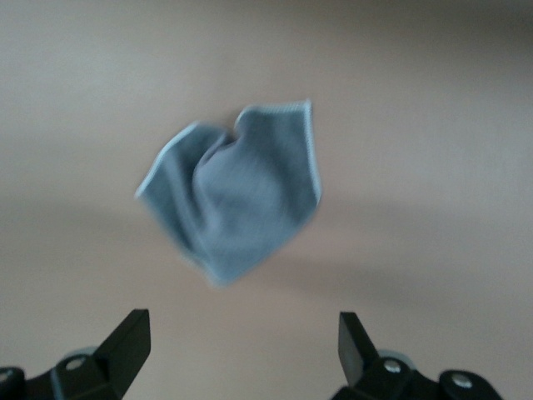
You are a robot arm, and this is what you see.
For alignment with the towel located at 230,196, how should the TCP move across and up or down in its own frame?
30 millimetres to the left; 43 millimetres up.
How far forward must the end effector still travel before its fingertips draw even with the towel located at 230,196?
199 millimetres.
